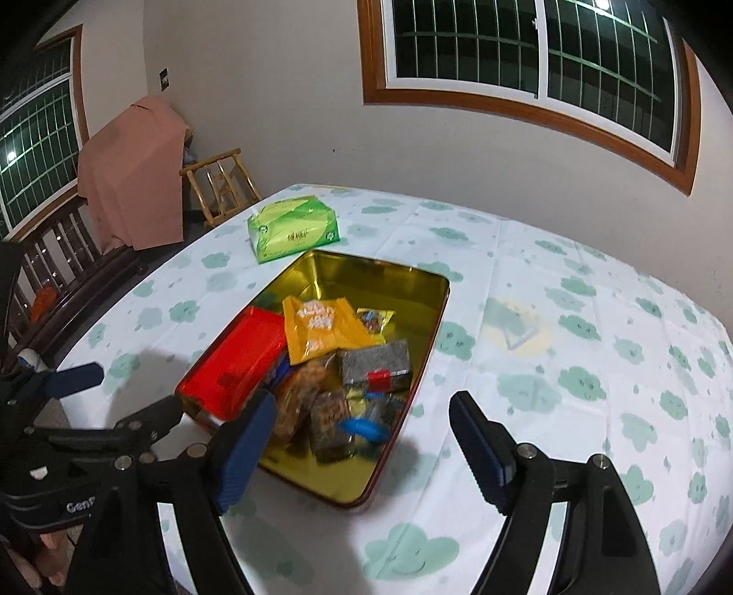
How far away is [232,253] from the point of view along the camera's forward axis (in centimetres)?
44.6

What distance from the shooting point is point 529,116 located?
2.399 feet

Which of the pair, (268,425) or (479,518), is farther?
(479,518)

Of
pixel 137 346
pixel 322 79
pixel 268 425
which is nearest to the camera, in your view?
pixel 268 425

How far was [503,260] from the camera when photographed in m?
0.390

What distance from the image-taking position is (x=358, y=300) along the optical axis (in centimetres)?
33.2

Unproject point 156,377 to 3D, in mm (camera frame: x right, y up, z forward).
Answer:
(-239, -72, 261)

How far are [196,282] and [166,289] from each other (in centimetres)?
6.4

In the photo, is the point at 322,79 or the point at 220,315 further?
the point at 322,79

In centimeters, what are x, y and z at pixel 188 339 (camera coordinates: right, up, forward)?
(-21.5, -2.9, 30.3)

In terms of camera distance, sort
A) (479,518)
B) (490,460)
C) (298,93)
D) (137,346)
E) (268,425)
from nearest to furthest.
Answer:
1. (490,460)
2. (268,425)
3. (479,518)
4. (137,346)
5. (298,93)

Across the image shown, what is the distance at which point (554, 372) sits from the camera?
0.241m

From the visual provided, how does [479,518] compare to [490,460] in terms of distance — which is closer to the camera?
[490,460]

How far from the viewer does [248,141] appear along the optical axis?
4.593ft

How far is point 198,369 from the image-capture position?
0.209m

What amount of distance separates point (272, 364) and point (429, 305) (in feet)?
0.607

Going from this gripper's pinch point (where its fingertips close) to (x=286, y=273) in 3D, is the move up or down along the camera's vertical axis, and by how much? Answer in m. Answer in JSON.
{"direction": "up", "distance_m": 0.084}

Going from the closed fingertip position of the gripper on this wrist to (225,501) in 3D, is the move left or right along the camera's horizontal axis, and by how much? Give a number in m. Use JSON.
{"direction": "left", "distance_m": 0.040}

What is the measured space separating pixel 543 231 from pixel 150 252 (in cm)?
243.9

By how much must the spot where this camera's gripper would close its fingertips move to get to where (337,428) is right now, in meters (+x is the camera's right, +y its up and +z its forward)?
(-0.018, -0.046, 0.066)

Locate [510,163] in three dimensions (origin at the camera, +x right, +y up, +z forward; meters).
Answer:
(0.600, 0.617, 0.892)

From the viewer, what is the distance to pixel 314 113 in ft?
3.713

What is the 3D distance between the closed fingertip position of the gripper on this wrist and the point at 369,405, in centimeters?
8.7

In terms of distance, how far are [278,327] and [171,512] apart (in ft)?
0.664

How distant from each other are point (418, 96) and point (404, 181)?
0.415m

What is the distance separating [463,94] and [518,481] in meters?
1.242

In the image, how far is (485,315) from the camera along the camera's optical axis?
0.308 meters
